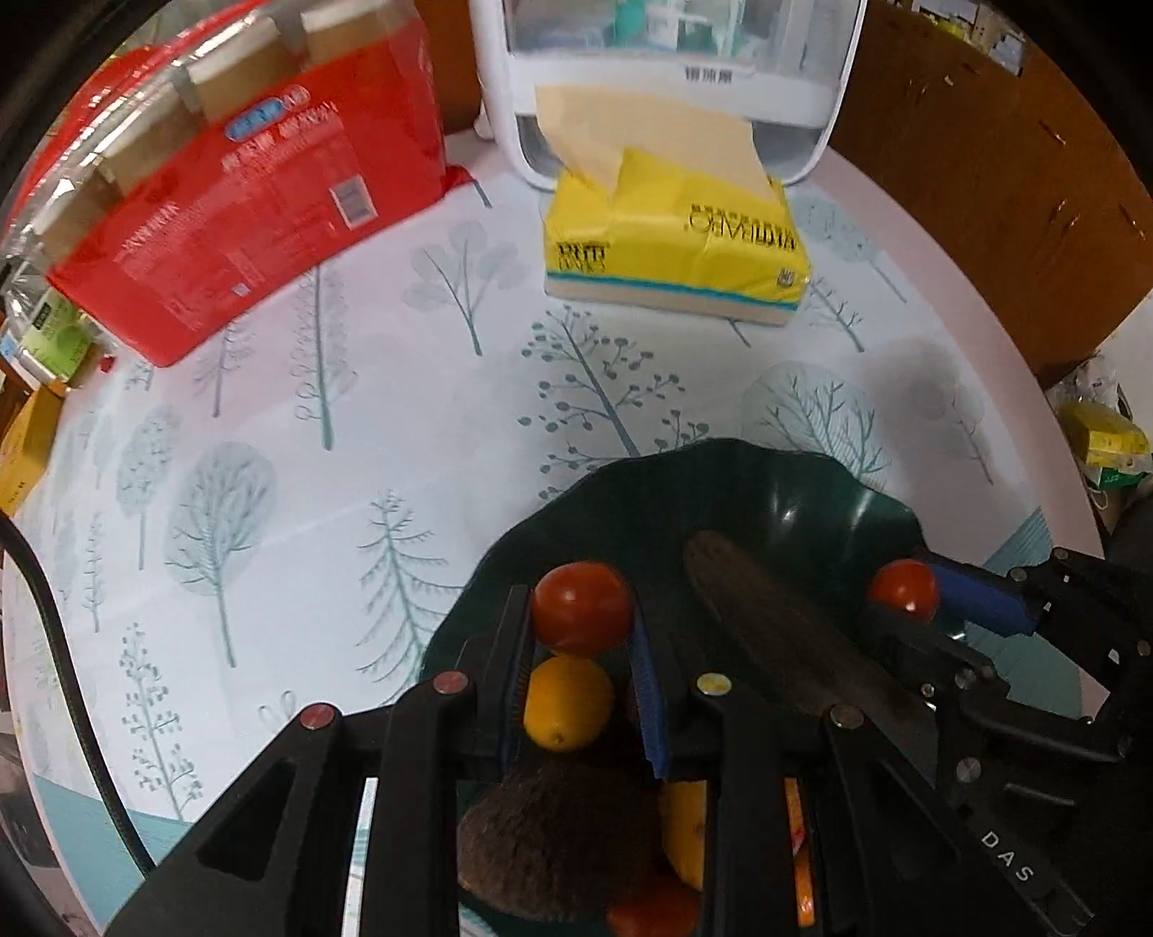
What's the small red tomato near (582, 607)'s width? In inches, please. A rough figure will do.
1 inch.
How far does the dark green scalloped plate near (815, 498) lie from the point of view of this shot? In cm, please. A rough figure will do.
16 centimetres.
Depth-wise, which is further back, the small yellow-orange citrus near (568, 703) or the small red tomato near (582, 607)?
The small yellow-orange citrus.
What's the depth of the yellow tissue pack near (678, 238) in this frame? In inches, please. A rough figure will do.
7 inches.
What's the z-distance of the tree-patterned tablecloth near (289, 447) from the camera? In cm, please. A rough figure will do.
20 centimetres.
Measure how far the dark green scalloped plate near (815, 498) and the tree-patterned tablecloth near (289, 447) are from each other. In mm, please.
251 millimetres.
